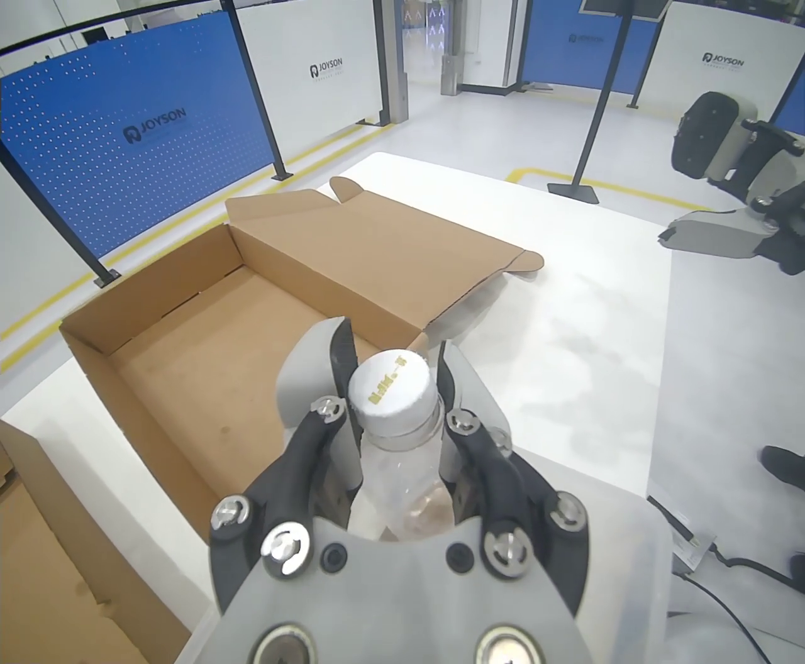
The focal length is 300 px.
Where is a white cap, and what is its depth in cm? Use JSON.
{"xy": [392, 390], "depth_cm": 11.4}
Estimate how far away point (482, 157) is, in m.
2.36
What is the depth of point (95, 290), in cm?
168.2
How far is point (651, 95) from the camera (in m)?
2.88
